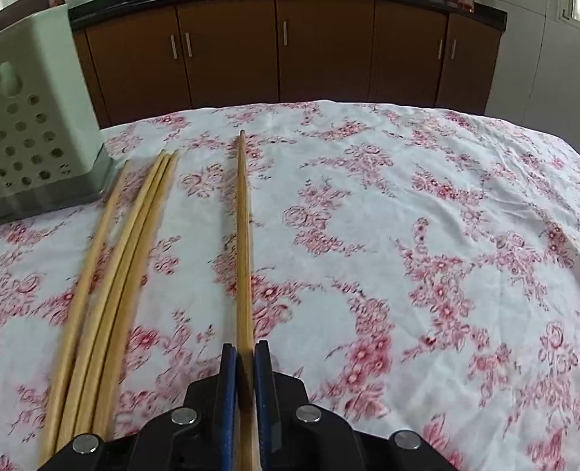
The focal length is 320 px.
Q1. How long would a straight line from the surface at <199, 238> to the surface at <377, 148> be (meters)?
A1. I'd say 0.167 meters.

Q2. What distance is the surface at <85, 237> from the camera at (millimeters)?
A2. Approximately 172 millimeters.

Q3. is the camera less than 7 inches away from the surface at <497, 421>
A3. yes

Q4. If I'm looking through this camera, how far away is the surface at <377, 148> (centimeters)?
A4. Approximately 25.7 centimeters.

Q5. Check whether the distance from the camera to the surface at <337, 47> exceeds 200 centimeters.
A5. no

